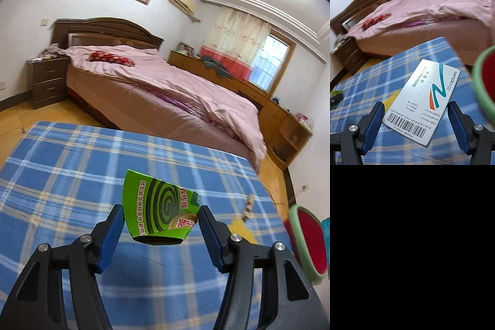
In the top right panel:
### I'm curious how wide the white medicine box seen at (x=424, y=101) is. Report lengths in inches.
1.8 inches

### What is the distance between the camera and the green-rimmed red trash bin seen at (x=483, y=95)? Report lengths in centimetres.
17.5 centimetres

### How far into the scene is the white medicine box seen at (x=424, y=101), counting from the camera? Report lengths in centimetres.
10.7 centimetres

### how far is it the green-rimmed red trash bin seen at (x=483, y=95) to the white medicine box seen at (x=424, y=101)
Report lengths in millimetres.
123 millimetres

